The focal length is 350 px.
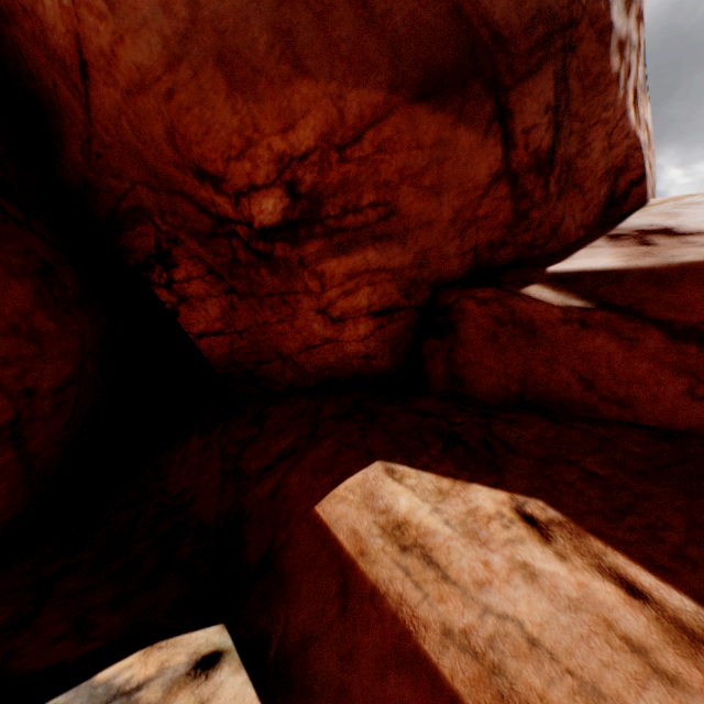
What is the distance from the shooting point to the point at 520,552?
325cm

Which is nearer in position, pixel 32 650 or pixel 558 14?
pixel 32 650

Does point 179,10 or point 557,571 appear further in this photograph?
point 179,10

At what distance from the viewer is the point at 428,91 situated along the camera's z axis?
14.6 feet

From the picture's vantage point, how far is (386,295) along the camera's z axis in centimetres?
573

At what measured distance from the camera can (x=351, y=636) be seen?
3160 millimetres

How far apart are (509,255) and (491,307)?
5.30 feet

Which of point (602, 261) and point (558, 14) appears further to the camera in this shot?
point (602, 261)

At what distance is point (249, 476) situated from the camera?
16.9 ft

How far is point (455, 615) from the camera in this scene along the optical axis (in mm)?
2967

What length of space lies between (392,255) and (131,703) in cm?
552

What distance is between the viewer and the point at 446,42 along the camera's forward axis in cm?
437

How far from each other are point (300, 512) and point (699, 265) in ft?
19.2

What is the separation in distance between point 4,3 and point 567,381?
890 centimetres

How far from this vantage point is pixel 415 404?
17.5 ft

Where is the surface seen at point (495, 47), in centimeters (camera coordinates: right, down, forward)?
(181, -384, 444)

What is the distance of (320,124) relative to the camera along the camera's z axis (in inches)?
171

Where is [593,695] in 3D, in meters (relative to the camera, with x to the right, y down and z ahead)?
(1.69, 2.40, 2.46)

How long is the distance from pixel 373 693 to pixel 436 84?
6417 mm

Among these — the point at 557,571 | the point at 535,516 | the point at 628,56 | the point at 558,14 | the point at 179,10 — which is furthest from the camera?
the point at 628,56

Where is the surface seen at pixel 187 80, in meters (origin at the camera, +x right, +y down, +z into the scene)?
(-1.92, -3.16, 4.11)

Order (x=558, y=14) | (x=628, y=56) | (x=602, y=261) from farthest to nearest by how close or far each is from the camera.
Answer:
(x=628, y=56) > (x=602, y=261) > (x=558, y=14)

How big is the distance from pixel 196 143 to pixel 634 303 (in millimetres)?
6104
